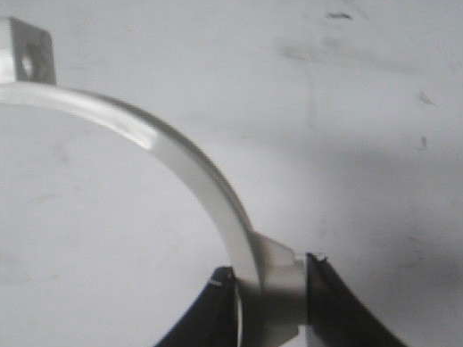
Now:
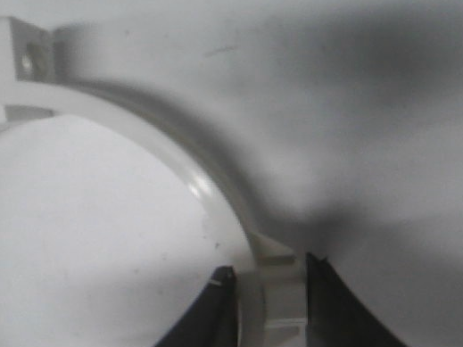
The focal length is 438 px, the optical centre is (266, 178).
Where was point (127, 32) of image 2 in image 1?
hidden
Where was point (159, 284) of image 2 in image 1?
[29, 174]
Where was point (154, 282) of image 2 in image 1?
[27, 172]
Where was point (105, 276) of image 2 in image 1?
[3, 164]
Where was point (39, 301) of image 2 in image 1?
out of view
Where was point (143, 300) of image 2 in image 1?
[19, 181]
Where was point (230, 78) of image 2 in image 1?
[85, 81]
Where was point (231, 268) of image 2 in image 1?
on the gripper
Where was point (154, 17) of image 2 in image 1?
[57, 47]
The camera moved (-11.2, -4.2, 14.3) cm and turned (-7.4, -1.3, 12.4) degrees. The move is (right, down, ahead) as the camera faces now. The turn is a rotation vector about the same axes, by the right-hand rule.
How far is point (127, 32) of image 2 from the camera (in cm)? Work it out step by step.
In image 1: hidden, so can't triangulate
Depth by eye ~ 13.2 cm
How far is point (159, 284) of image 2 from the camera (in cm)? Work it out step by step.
In image 1: (29, 174)
Lens distortion: small
Corrected for the turn = (29, 174) rotated by (7.4, 1.3, -12.4) degrees = (40, 168)
Shift in x = 40 - 159 = -119 px
Pixels from centre = 40 - 266 = -226 px
Depth = (focal length * move right - pixels from centre * move ahead) / shift = (438 * (-11.2) - (-226) * 14.3) / (-119) = (-4905.6 - (-3231.8)) / (-119) = -1673.8 / (-119) = 14.1 cm
